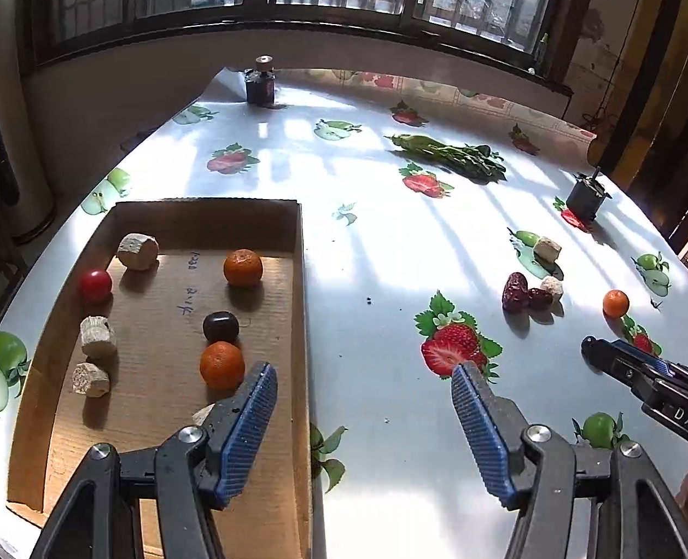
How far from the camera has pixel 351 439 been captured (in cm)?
20.3

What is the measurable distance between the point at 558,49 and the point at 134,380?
1609mm

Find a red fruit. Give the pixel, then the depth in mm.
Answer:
(96, 284), 229 mm

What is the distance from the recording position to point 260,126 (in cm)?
50.6

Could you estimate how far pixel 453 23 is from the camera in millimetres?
1020

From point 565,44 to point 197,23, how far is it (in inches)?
60.61

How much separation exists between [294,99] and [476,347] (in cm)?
58.7

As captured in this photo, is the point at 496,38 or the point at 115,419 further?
the point at 496,38

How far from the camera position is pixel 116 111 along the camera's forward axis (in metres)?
1.154

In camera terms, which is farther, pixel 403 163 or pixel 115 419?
pixel 403 163

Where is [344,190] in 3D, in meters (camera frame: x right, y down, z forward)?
(0.000, -0.106, 0.394)

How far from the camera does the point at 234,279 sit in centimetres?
26.0

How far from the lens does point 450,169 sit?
0.476 metres

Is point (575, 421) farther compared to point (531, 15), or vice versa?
point (531, 15)

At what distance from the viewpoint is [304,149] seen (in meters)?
0.458

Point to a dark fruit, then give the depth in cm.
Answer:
(220,326), 22.5 cm

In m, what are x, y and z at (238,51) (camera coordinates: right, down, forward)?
(-0.422, -0.872, 1.030)

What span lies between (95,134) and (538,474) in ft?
6.205

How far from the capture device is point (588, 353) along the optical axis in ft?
0.856

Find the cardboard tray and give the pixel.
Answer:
(297,325)
